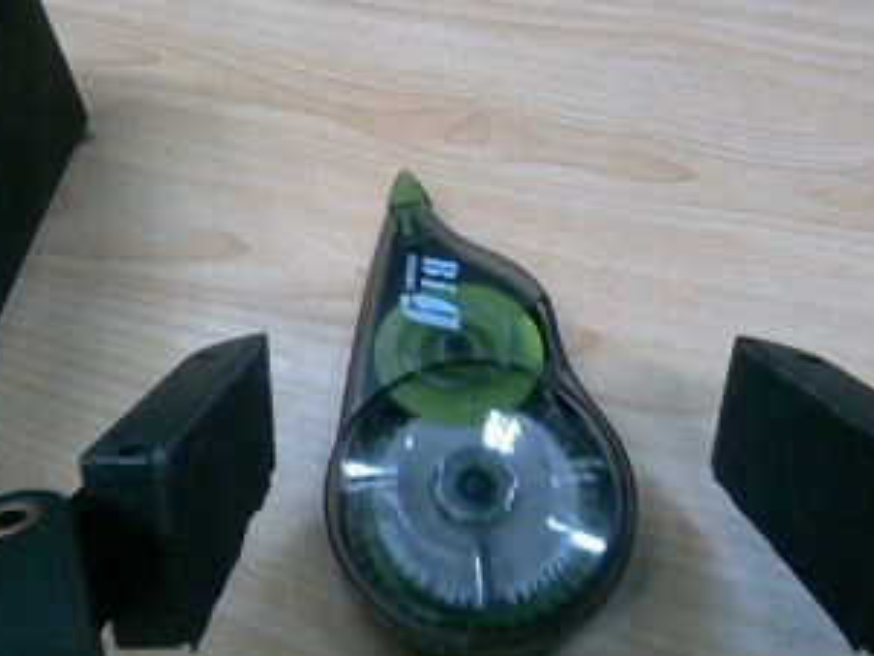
Looking at the correction tape, how wide is it?
=> 4.8 cm.
What is the longest dimension of the correction tape?
=> 6.9 cm.
What distance separates the correction tape from the camera?
=> 9.8 cm.
